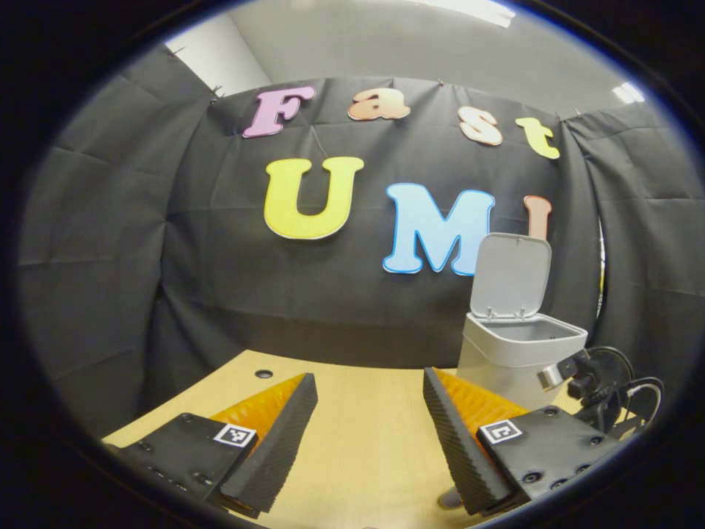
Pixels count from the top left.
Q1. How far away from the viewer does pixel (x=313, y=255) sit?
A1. about 756 mm

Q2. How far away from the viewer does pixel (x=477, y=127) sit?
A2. about 772 mm

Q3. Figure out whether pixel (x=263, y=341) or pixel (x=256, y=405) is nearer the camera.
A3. pixel (x=256, y=405)

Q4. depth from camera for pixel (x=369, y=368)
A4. about 772 mm

